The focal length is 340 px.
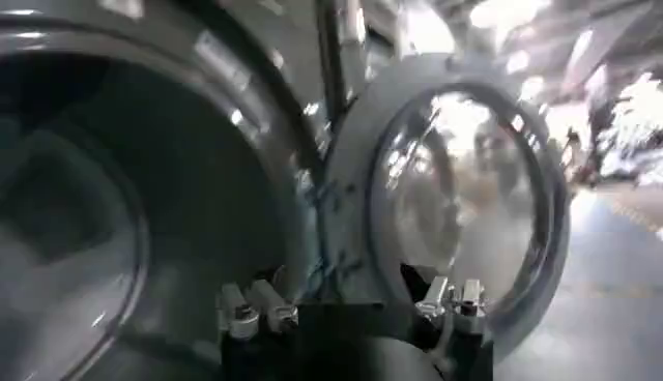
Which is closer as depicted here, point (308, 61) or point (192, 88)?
point (192, 88)

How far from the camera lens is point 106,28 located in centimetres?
29.8

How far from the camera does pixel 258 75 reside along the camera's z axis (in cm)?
44.7

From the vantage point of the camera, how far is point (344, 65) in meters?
0.661

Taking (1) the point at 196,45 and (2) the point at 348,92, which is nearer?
(1) the point at 196,45

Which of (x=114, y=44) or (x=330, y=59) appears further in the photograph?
(x=330, y=59)

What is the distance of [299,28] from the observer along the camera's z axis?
1.745ft

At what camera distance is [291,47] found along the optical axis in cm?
50.5

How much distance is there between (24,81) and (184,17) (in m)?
0.158

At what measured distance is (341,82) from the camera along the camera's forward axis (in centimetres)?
66.1

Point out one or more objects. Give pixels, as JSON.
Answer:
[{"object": "dryer door", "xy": [466, 196]}]

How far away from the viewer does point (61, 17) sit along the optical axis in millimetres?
269

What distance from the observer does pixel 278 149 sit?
1.562 feet

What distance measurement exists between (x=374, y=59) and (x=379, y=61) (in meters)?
0.023

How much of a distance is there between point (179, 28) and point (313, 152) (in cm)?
23.8

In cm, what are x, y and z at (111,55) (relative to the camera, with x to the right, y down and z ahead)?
(-20.0, -12.6, 30.6)

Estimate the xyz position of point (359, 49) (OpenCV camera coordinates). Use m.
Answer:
(0.054, -0.286, 0.670)

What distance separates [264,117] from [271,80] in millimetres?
52
